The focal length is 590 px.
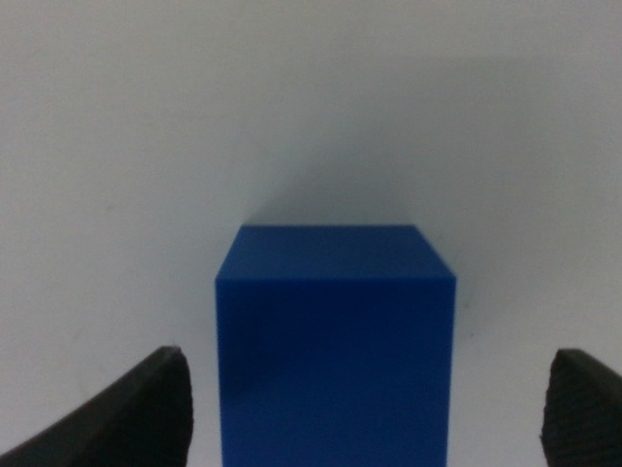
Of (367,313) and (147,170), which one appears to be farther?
(147,170)

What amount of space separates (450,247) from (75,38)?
0.119 m

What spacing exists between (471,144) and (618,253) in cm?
5.7

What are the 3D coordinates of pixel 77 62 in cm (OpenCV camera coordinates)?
(-6.3, -4.6, 16.2)

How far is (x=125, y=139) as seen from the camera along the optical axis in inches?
6.53

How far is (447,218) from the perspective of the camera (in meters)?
0.170

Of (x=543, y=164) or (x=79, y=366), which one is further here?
(x=79, y=366)

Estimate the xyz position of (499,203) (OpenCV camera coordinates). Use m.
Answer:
(0.055, -0.009, 0.169)

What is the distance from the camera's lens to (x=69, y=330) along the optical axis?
0.182 metres

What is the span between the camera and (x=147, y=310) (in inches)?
7.17

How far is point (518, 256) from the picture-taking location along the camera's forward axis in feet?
0.569

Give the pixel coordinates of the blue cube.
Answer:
(336,339)

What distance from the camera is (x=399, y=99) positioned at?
0.161 metres

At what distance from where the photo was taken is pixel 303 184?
169 mm

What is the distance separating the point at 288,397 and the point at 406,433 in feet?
0.097

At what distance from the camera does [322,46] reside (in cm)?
15.8

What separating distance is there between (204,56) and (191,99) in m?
0.012
